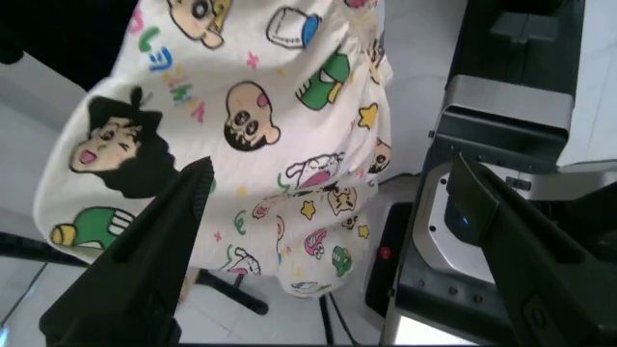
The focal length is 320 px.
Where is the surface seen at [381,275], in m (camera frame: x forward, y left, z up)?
(0.763, -0.183, -0.243)

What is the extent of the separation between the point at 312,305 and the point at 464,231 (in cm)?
76.4

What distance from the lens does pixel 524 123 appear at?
38.5 centimetres

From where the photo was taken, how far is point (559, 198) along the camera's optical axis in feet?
1.095

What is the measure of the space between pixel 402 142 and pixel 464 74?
75.7cm

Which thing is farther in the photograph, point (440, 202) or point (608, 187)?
point (440, 202)

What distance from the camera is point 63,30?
1.676 feet

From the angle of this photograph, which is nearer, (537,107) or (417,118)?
(537,107)

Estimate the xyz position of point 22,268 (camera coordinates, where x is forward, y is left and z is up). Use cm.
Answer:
(126.3, 115.4, -37.7)

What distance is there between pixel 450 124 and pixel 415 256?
181mm

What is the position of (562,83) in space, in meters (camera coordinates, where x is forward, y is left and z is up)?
(0.399, -0.329, 0.119)

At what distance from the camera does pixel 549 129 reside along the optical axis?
1.248ft

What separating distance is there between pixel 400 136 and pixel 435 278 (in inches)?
35.15

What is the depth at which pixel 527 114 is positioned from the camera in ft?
1.259

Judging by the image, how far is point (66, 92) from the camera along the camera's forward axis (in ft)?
3.837

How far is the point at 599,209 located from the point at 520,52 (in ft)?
0.868

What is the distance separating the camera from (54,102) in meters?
1.148

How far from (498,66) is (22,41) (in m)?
0.761

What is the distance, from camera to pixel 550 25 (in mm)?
438

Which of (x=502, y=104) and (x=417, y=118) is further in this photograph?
(x=417, y=118)

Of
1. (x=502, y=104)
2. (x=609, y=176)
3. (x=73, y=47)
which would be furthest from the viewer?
(x=73, y=47)

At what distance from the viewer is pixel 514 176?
373 millimetres

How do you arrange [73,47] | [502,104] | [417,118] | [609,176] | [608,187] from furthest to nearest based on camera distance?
[417,118]
[73,47]
[502,104]
[609,176]
[608,187]
